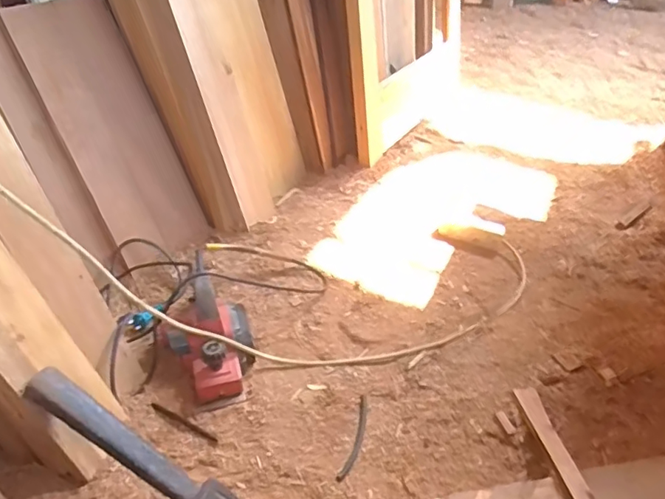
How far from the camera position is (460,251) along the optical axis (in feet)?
4.48

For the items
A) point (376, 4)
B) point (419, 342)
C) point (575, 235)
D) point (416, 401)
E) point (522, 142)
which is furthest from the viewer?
point (522, 142)

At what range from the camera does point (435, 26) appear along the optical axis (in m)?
2.18

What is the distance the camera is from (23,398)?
0.74 metres

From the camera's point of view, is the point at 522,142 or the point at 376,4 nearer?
the point at 376,4

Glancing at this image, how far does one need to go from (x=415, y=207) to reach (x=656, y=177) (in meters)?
0.80

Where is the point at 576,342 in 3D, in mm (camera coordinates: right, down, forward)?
(490, 186, 1088)

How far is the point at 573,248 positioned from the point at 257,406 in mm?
953

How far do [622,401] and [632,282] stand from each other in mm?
417

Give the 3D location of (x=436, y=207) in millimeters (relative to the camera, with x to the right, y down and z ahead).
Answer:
(296, -120, 1541)

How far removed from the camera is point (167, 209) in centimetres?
147.3

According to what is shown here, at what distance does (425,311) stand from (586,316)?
0.35m

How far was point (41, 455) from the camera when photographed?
31.22 inches

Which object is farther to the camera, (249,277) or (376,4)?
(376,4)

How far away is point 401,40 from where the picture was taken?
1947 millimetres

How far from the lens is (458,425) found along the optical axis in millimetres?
921

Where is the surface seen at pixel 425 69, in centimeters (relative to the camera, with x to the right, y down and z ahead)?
(35.0, -67.4, 203.9)

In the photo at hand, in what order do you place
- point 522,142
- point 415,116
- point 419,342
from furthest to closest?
1. point 522,142
2. point 415,116
3. point 419,342

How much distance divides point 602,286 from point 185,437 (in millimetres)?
985

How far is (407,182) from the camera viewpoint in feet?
5.38

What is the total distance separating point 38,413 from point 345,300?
0.60 metres

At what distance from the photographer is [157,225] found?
4.569ft

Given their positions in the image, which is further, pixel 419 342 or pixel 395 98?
pixel 395 98
